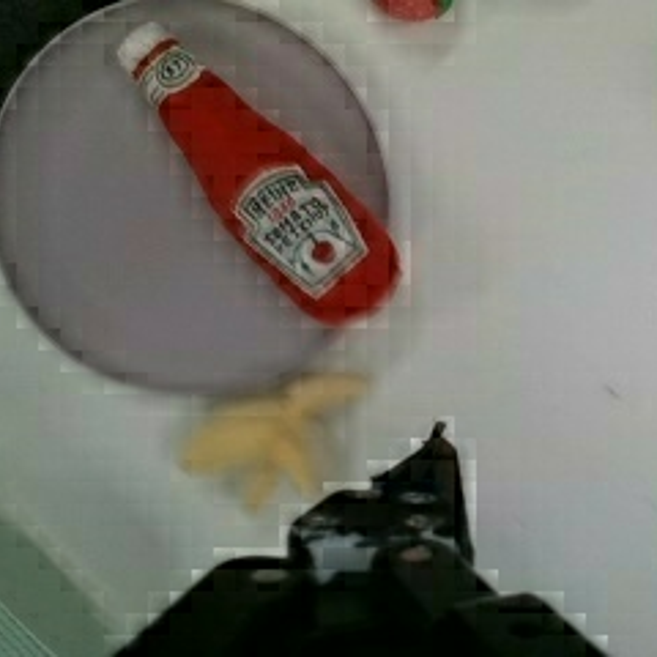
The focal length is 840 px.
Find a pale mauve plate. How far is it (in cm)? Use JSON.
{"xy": [108, 258], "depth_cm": 51.8}
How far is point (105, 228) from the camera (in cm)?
51.8
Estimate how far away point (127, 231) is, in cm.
51.9
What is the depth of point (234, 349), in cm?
52.5
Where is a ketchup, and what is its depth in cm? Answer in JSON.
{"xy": [272, 206], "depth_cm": 46.0}
